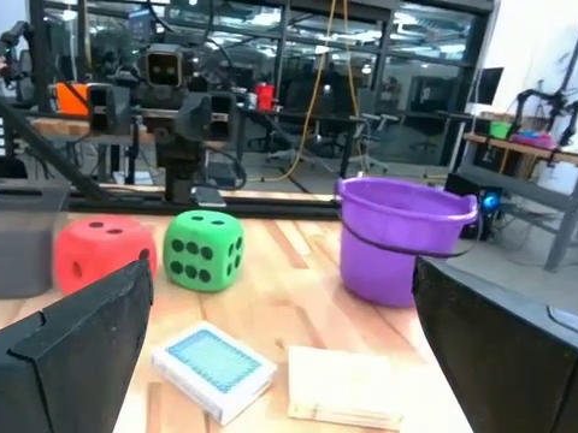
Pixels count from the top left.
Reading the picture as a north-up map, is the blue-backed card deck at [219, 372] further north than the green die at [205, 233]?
No

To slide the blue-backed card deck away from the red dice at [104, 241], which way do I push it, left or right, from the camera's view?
Right

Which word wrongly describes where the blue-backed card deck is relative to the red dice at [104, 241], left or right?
Left

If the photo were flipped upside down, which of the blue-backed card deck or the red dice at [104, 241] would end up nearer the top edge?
The blue-backed card deck

